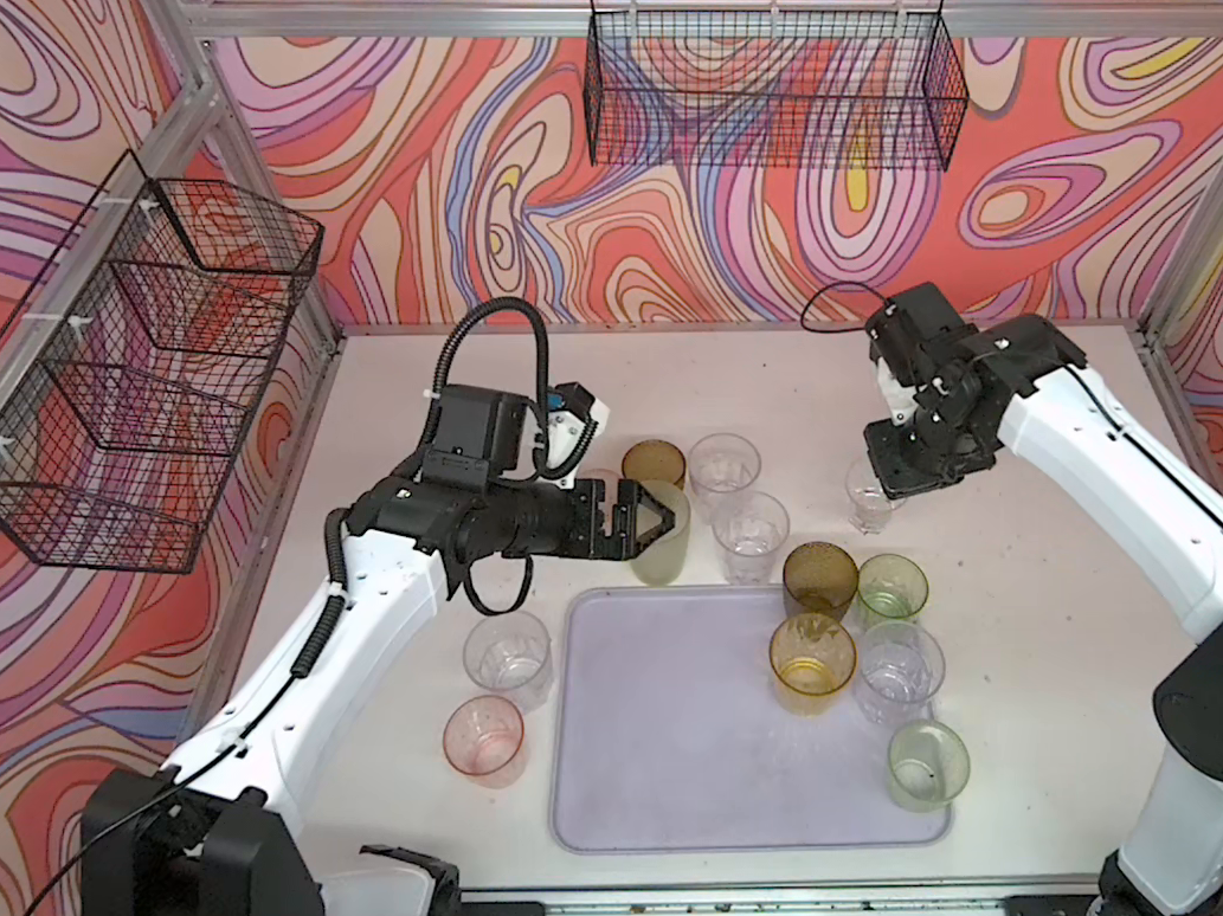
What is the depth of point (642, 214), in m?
1.132
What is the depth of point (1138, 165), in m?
1.084
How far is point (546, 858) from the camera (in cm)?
81.4
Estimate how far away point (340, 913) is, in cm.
52.8
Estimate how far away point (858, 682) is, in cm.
81.2
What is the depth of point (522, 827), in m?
0.832
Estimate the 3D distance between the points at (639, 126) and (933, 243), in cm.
42.4
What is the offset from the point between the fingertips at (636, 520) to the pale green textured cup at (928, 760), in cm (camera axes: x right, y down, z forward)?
28.2, 24.0, 4.3
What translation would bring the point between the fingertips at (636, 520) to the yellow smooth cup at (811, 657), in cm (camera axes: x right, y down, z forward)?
17.6, 15.9, 11.2
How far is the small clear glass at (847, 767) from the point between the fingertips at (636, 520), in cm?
32.7
